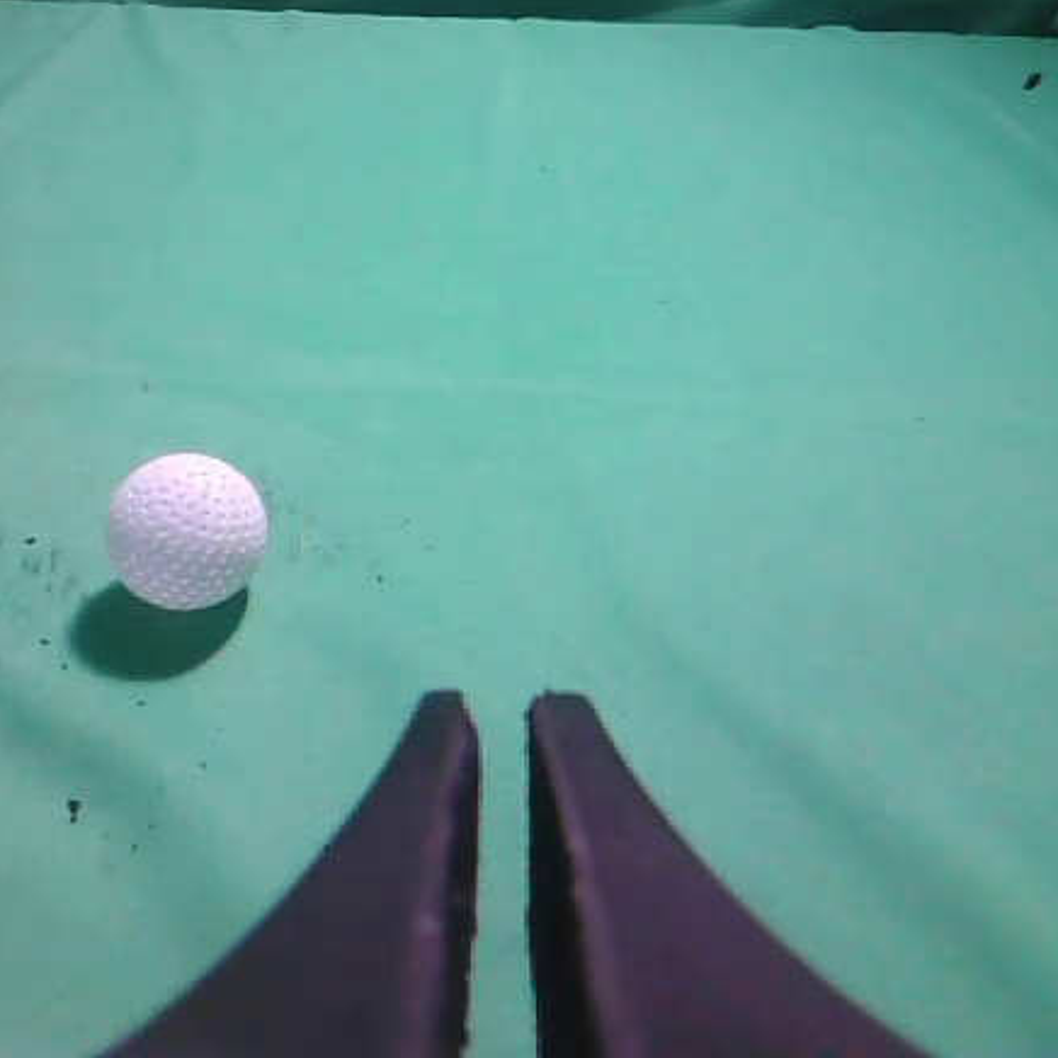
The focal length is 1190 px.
Reading the photo right to left like a line of Arabic text, do you come to the ball at pixel 188,532 before or after the photo's centre?
After.
Does moving the ball at pixel 188,532 to the image centre require decreasing its x-coordinate?
No.
